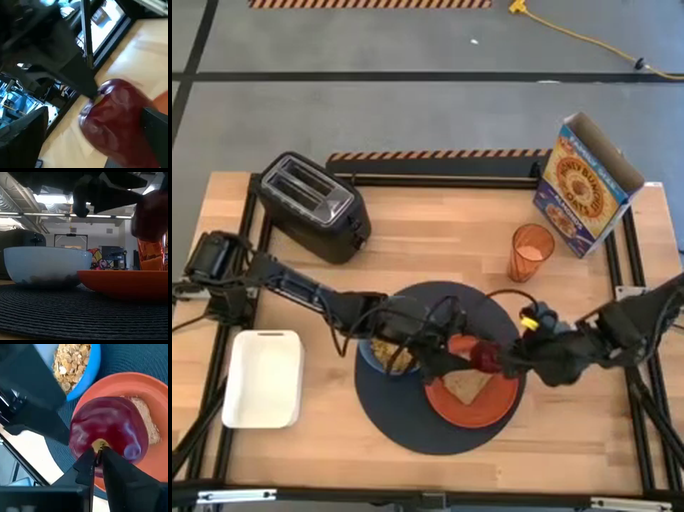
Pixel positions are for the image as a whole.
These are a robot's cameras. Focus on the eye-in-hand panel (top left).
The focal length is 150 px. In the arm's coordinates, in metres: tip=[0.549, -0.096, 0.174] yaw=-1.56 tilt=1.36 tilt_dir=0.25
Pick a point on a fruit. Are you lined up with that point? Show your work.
Fruit: at (116, 116)
Going straight down, the gripper lands at: (98, 115)
Gap right in the image ≈ 0.009 m
Gap up in the image ≈ -0.002 m
Image right, in the arm's axes = (cos(yaw), sin(yaw)) = (cos(-1.56), sin(-1.56)) = (0.011, -1.000)
Image up, in the arm's axes = (-sin(yaw), cos(yaw)) = (1.000, 0.011)
Move = gap right × image right + gap up × image up = 0.009 × (0.011, -1.000) + (-0.002) × (1.000, 0.011) = (-0.002, -0.009) m
Target = tip + move = (0.549, -0.096) + (-0.002, -0.009) = (0.547, -0.105) m
Length of the move = √((-0.002)² + (-0.009)²) = 0.009 m
Lined up (within 0.02 m)? 0.009 < 0.02, so yes
